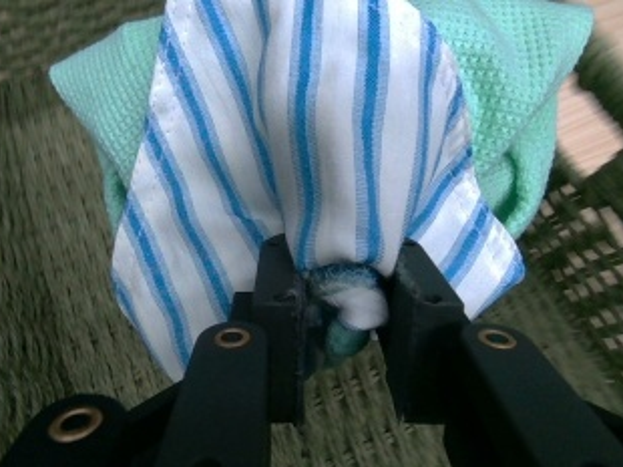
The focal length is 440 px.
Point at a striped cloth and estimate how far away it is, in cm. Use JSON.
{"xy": [306, 143], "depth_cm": 8.1}
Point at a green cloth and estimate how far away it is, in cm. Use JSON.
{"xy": [517, 39], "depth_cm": 9.8}
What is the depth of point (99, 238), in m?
0.252
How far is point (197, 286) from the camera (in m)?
0.101
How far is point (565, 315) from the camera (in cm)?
22.8
